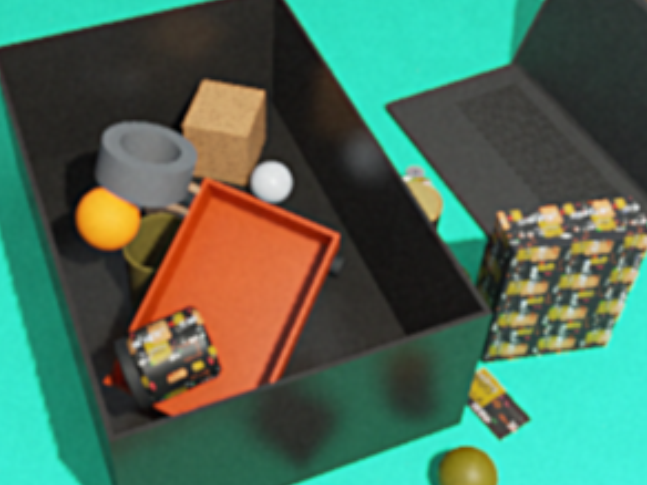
Quick one: depth of the ball at (468, 477)?
Approximately 1.11 meters.

From this vantage point, how far off is the jar at (167, 357)?
The camera is 1.06 meters from the jar at (167, 357).

The spot at pixel (413, 138) vs the spot at pixel (238, 333): how much deeper into the scene is the first?
The spot at pixel (413, 138) sits 0.32 meters further back.

